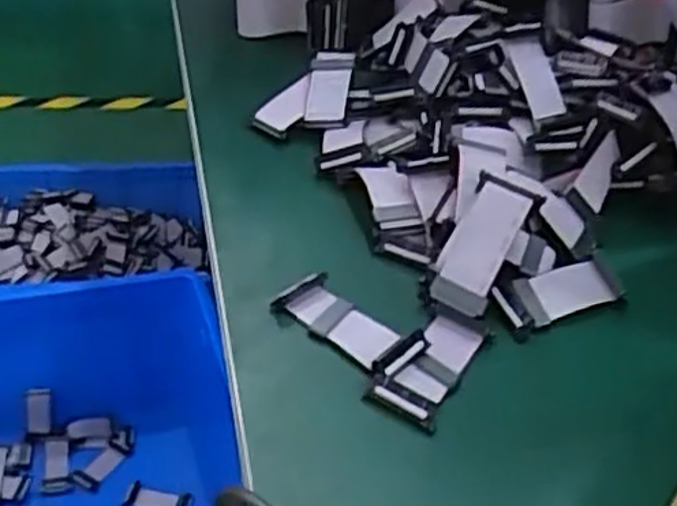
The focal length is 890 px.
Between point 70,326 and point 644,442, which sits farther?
point 70,326

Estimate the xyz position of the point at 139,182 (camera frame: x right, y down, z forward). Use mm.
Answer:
(-391, -139, 1721)

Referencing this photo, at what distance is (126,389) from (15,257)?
0.379 metres

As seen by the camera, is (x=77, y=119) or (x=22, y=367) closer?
(x=22, y=367)

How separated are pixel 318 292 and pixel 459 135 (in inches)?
6.65

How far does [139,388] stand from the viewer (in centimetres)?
138.5

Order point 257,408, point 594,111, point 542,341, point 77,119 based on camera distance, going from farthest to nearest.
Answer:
point 77,119, point 594,111, point 542,341, point 257,408

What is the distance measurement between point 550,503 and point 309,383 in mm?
148

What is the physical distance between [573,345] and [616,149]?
0.572ft

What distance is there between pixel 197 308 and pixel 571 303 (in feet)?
2.677

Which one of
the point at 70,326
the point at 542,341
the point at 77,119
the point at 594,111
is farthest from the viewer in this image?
the point at 77,119

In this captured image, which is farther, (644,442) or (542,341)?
(542,341)

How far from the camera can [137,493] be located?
135.6cm

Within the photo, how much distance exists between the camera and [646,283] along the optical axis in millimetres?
631

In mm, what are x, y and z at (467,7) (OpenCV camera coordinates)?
(120, -228, 824)

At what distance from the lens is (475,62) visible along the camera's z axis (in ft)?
2.368

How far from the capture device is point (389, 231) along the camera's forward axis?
630 millimetres

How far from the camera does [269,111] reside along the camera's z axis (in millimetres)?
735

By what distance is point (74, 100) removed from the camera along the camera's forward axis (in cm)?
242.4

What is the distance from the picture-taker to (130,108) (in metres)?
2.392

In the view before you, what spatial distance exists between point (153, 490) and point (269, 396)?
0.929m

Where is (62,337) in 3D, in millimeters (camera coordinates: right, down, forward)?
(-420, 129, 1332)

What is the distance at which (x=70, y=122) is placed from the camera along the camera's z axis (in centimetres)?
240.9
